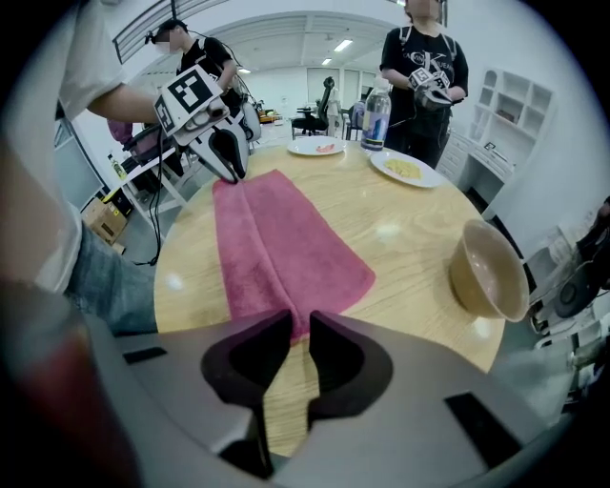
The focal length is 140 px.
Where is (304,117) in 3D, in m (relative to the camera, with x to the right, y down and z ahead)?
(0.027, -2.068, 1.973)

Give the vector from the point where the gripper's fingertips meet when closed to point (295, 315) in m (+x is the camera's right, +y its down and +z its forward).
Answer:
(0.000, 0.020, 0.022)

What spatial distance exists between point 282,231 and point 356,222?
3.78 inches

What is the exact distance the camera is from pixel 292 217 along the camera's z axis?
0.627ft

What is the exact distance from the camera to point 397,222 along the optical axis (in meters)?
0.173

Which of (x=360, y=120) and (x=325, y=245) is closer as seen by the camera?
(x=325, y=245)

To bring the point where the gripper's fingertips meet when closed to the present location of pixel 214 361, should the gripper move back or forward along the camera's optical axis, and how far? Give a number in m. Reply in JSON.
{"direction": "back", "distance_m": 0.067}

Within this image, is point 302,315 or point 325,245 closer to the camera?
point 302,315

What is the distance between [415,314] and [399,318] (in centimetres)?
1.8

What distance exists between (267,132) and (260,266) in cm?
465.6

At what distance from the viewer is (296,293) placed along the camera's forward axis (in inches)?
5.16

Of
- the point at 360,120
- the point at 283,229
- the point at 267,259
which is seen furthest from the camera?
the point at 360,120

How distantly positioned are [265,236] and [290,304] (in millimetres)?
88

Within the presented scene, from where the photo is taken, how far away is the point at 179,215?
9.04 inches

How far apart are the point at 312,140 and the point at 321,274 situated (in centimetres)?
39.1

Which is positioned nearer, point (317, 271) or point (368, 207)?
point (317, 271)

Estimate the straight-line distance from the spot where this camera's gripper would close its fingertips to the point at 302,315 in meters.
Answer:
0.030

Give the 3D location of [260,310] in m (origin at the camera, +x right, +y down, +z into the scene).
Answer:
(-0.042, 0.069, 0.131)

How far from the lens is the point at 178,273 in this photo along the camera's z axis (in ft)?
0.506

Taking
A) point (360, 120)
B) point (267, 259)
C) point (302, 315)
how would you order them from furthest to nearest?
1. point (360, 120)
2. point (267, 259)
3. point (302, 315)

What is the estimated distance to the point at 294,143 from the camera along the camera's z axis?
1.172ft

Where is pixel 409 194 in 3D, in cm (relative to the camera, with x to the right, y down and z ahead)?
(18.3, -7.8, 20.7)

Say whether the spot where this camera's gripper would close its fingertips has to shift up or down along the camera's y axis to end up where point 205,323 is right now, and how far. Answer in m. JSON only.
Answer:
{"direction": "down", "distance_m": 0.032}

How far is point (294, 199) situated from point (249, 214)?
72 mm

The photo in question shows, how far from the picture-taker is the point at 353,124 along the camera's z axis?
1.524 metres

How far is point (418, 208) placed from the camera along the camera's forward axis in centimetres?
18.7

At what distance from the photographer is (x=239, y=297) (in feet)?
0.430
